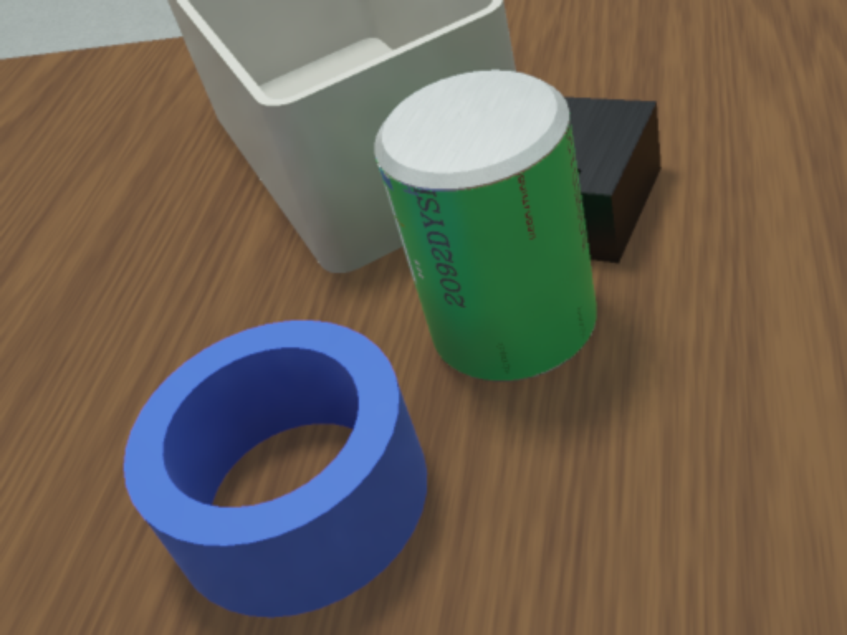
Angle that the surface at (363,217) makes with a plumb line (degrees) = 0 degrees
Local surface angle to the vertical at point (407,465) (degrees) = 0 degrees
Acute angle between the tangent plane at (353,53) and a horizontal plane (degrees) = 2 degrees
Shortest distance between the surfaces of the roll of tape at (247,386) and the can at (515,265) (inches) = 1.3 in
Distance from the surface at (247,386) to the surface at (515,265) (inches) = 4.8 in
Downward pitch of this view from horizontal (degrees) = 42 degrees
